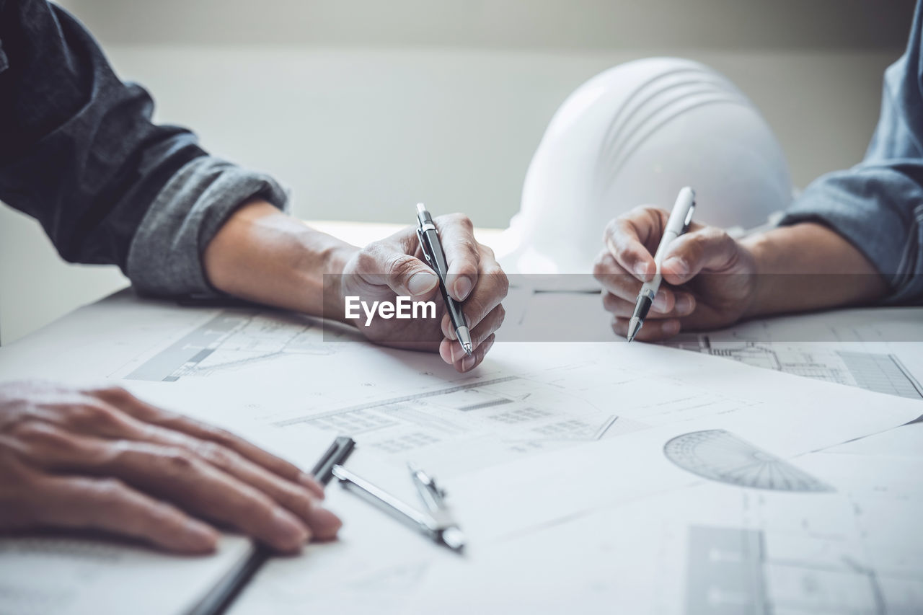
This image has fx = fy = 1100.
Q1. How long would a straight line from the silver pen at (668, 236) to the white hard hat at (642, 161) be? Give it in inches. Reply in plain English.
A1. Between the silver pen at (668, 236) and the white hard hat at (642, 161), the distance is 5.1 inches.

